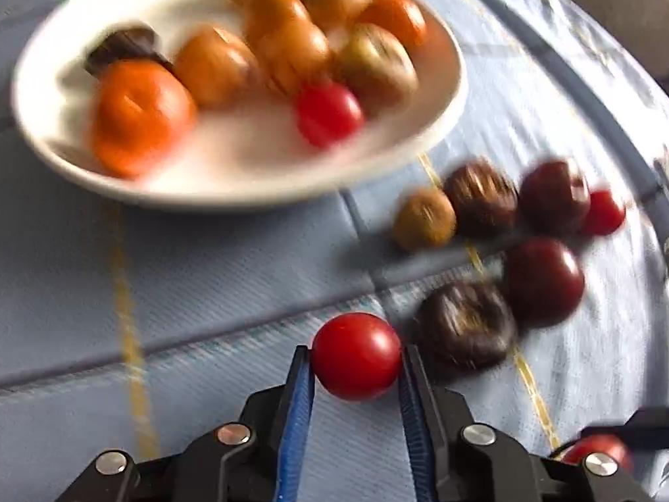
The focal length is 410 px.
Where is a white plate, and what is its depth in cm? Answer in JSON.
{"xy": [245, 156], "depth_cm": 17.7}
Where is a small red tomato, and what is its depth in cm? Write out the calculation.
Position in the image: (354, 352)
Edge pixels: (311, 356), (400, 356)
Size in the image = 400 − 311 = 89 px
Actual size ≈ 2.6 cm
Depth = focal length × actual size ÷ size in the image = 410 × 2.6 ÷ 89 = 12.0 cm
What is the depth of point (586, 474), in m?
0.064
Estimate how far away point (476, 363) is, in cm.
14.1
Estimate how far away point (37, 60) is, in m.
0.152
